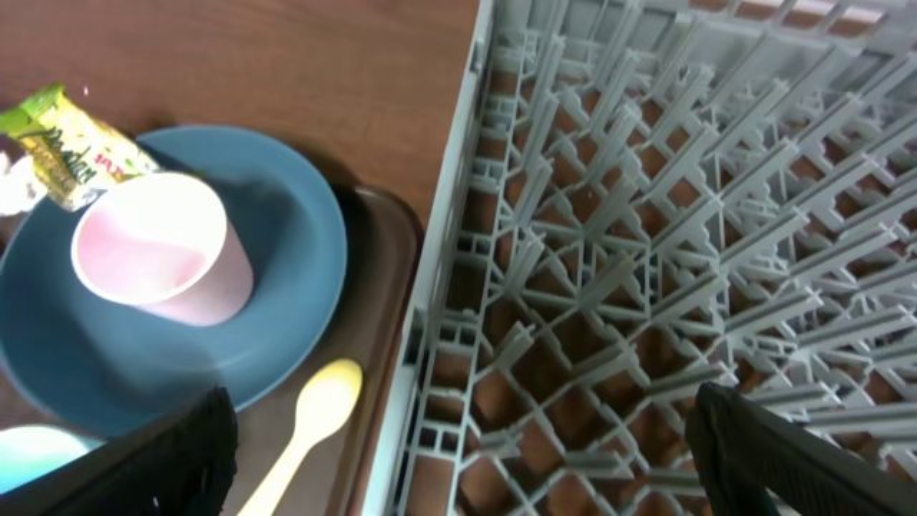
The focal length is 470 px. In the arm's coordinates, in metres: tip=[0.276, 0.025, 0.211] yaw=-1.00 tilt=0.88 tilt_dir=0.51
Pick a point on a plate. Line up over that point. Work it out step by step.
Plate: at (109, 364)
Where the gripper would land: (432, 462)
Offset right in the picture ~ -0.205 m
Offset up in the picture ~ 0.053 m
Picture right, in the arm's axes = (cos(yaw), sin(yaw)) = (cos(-1.00), sin(-1.00)) = (0.540, -0.841)
Picture up, in the arm's axes = (-sin(yaw), cos(yaw)) = (0.841, 0.540)
Move = offset right * picture right + offset up * picture up = -0.205 * (0.540, -0.841) + 0.053 * (0.841, 0.540) = (-0.066, 0.201) m
New position = tip + move = (0.276, 0.025) + (-0.066, 0.201) = (0.210, 0.226) m
Length of the move = sqrt((-0.066)**2 + 0.201**2) = 0.212 m
Already lined up (within 0.02 m)? 0.212 >= 0.02, so no
